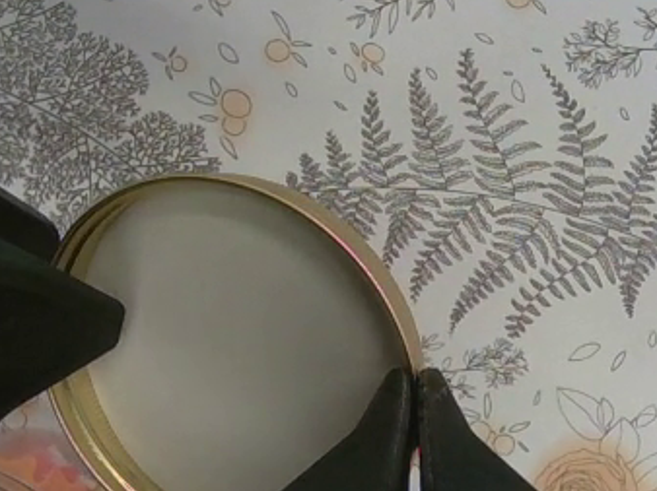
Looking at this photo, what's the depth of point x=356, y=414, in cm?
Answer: About 15.6 centimetres.
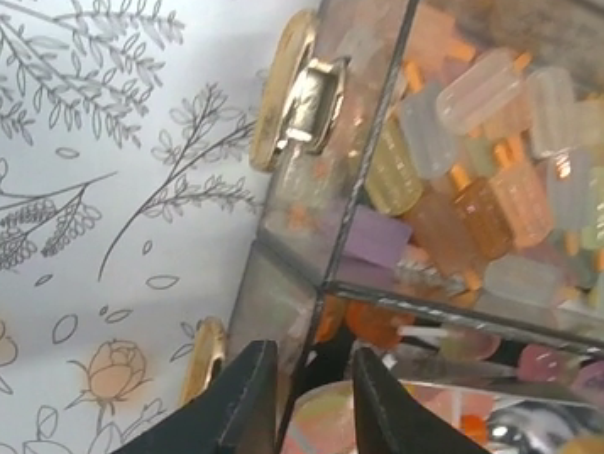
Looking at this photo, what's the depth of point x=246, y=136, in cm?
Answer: About 19.7 centimetres.
